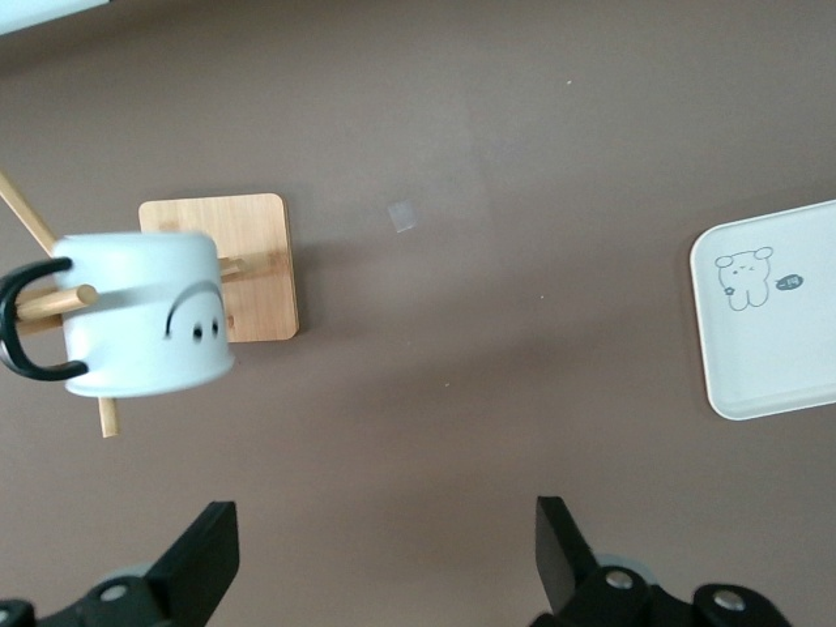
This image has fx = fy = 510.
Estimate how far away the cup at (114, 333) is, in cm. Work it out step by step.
True span ≈ 8.7 cm
Endpoints: (110, 234), (118, 396)
Span in pixels = √((118 - 110)² + (396 - 234)²) = 162 px
Depth = focal length · true span / span in pixels = 510 · 8.7 / 162 = 27.4 cm
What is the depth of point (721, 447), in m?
0.574
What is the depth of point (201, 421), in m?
0.595
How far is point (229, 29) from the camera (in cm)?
51.4
